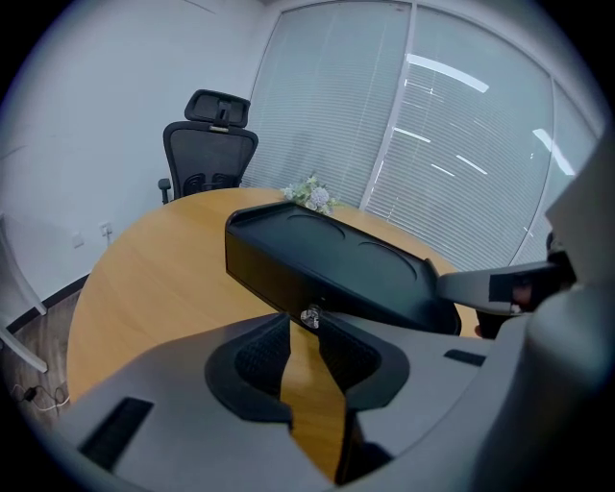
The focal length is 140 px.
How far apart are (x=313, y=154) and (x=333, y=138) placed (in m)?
0.16

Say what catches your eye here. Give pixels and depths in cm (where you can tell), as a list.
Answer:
- small clear knob [309,316]
- black box [332,255]: 14.5 cm
- flower sprig [309,195]: 47.8 cm
- office chair [209,145]: 58.6 cm
- drawer [270,282]: 13.6 cm

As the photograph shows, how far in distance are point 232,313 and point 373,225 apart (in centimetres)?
58.0

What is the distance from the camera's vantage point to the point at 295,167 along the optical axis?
946 millimetres

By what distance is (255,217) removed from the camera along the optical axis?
0.555 ft

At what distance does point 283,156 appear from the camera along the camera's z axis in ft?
3.12

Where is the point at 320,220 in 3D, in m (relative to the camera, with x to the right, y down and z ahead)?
(0.020, -0.037, 0.218)

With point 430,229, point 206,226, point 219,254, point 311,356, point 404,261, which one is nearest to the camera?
point 311,356

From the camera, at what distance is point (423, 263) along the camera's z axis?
0.584ft

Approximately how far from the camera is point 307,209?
23.8 cm

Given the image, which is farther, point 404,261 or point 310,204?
point 310,204

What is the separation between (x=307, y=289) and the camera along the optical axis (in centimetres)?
11.8

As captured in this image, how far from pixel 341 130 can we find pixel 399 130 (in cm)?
33.3

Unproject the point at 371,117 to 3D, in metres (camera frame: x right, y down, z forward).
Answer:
(0.364, -0.725, 0.627)

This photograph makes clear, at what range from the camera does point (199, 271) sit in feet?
0.52

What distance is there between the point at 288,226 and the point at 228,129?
778mm

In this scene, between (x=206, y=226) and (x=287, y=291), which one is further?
(x=206, y=226)

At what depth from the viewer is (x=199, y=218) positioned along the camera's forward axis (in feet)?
0.88
